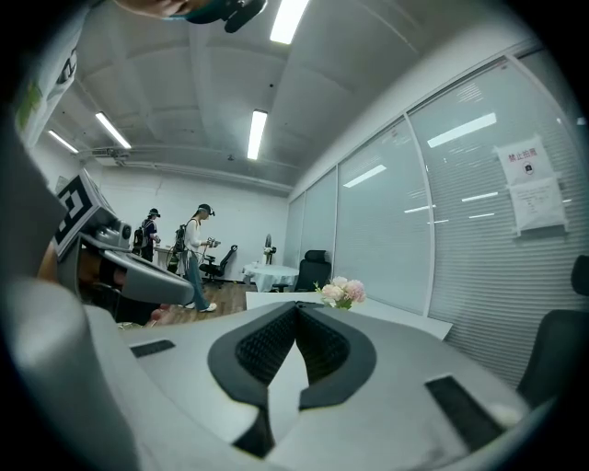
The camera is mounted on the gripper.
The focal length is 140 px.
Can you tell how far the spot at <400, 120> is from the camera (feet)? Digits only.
2.9
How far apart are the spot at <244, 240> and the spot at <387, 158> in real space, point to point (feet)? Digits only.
11.4
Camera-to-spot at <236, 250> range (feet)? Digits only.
11.3
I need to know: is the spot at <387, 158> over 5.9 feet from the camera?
no
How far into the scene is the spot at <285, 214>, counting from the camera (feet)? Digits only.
13.1
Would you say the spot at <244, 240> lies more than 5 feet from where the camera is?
yes
